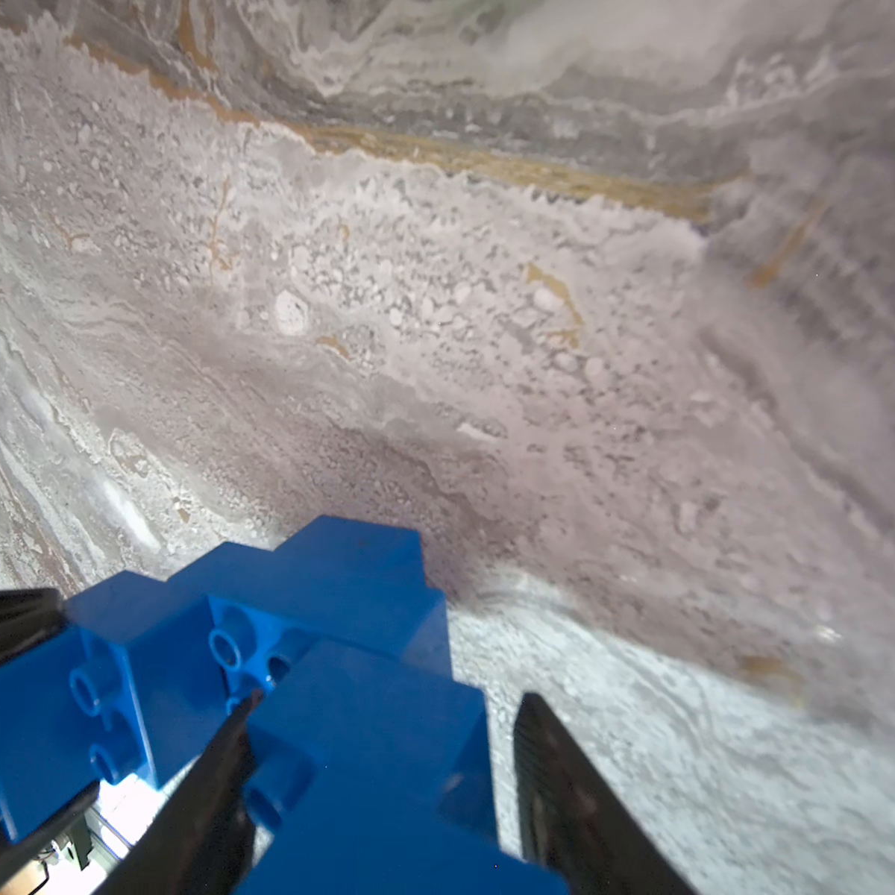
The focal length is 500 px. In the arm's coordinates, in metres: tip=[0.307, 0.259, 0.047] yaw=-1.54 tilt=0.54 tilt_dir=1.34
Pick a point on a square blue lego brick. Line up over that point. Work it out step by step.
Square blue lego brick: at (370, 713)
Going straight down, the gripper lands at: (460, 612)
Error right in the picture ≈ 0.005 m (measured in the arm's xy plane; from this camera angle, the point appears left of the landing spot)
Error up in the picture ≈ 0.017 m (measured in the arm's xy plane; from this camera angle, the point appears below the landing spot)
Picture right, in the arm's axes = (cos(yaw), sin(yaw)) = (cos(-1.54), sin(-1.54)) = (0.031, -1.000)
Picture up, in the arm's axes = (-sin(yaw), cos(yaw)) = (1.000, 0.031)
Move = error right · picture right + error up · picture up = 0.005 · (0.031, -1.000) + 0.017 · (1.000, 0.031) = (0.017, -0.004) m
Goal = tip + move = (0.307, 0.259) + (0.017, -0.004) = (0.324, 0.255) m
Length of the move = √(0.017² + (-0.004)²) = 0.017 m
Already lined up (within 0.02 m)? 0.017 < 0.02, so yes
